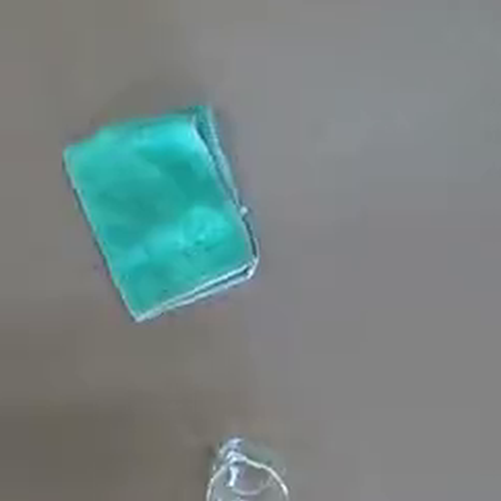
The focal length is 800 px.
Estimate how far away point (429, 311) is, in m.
0.636
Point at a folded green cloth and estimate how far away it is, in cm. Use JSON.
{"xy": [158, 216], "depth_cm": 62.5}
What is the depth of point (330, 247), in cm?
63.4
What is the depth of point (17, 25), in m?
0.630
